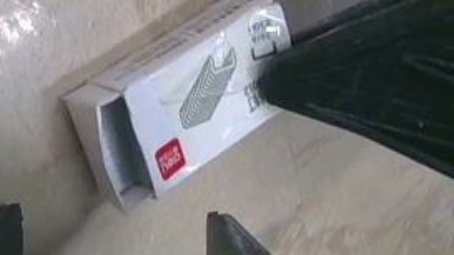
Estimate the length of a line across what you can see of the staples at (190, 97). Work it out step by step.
Actual span ≈ 3.4 cm
Edge pixels: (155, 40), (223, 151)
Span in pixels = √((223 - 155)² + (151 - 40)²) = 130 px
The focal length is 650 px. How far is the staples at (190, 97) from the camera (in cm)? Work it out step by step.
Distance = focal length · actual span / span in pixels = 650 · 3.4 / 130 = 17.0 cm
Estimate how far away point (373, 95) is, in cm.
16.3
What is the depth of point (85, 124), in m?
0.151
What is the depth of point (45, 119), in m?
0.153
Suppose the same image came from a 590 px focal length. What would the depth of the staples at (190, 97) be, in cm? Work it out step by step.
Distance = focal length · actual span / span in pixels = 590 · 3.4 / 130 = 15.4 cm
